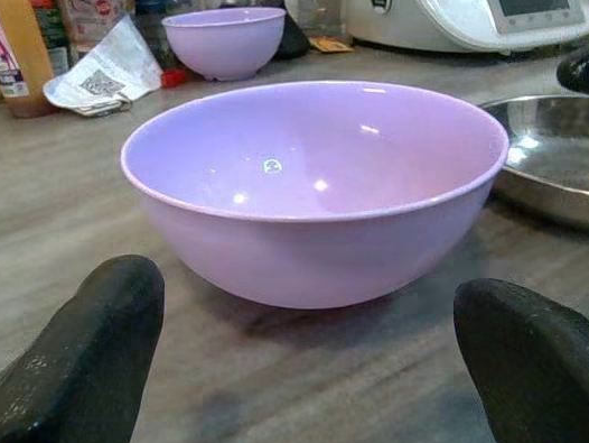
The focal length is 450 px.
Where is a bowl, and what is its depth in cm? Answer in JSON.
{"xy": [320, 193], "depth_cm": 23.0}
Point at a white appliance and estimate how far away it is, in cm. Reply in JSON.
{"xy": [459, 21], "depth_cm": 47.0}
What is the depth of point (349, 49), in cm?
60.4
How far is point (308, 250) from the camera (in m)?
0.124
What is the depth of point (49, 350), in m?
0.065
